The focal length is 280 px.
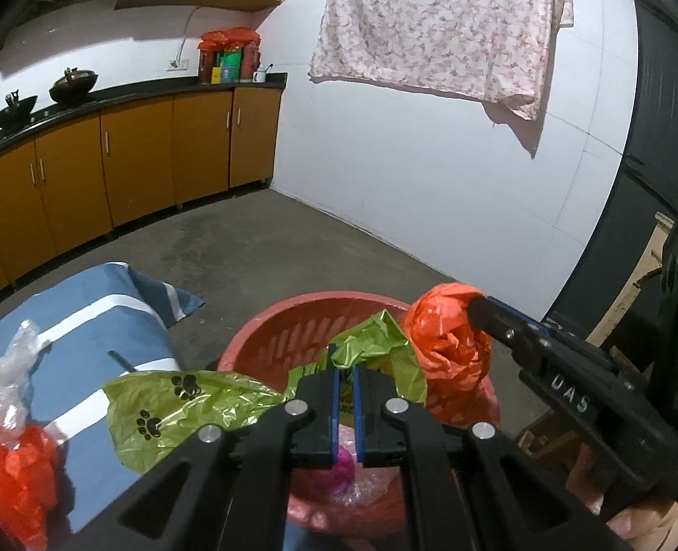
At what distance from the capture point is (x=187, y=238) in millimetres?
1291

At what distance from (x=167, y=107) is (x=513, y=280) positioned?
1942 millimetres

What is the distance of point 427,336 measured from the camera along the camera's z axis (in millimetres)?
148

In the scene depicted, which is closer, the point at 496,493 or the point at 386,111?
the point at 496,493

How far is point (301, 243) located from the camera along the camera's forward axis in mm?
1419

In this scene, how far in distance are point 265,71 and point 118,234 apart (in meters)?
1.437

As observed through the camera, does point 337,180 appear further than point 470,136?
Yes

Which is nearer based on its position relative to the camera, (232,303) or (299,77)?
(232,303)

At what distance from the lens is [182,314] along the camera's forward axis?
54.9 cm

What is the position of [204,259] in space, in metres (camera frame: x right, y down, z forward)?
(-0.619, -0.079, 1.184)

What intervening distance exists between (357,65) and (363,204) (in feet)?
2.620

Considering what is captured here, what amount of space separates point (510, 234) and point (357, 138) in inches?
36.05

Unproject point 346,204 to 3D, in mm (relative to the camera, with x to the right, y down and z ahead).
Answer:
(43, -417, 1608)

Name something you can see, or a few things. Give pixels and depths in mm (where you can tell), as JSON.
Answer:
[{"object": "blue striped cloth", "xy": [96, 314]}, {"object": "clear plastic bag", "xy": [10, 369]}, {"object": "bunched orange plastic bag", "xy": [443, 337], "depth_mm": 145}, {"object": "red plastic basket", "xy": [274, 323], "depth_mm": 306}]

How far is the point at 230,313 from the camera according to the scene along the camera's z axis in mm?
959

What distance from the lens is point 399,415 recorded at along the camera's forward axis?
0.071 meters

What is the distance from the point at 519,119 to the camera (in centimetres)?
83.5

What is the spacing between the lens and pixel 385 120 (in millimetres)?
1230
